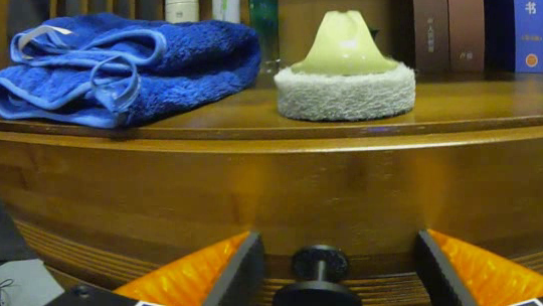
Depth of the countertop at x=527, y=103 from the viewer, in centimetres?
13.3 centimeters.

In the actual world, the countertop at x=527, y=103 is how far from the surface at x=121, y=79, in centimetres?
21.4 centimeters.

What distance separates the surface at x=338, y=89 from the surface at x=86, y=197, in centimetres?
14.9 centimeters.

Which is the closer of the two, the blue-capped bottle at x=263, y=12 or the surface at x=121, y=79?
The surface at x=121, y=79.

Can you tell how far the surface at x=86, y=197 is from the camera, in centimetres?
16.2 centimeters.

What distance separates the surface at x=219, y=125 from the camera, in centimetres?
15.2 centimeters.

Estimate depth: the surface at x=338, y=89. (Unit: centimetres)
13.5 centimeters.

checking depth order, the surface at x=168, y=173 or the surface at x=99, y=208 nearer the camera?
The surface at x=168, y=173.

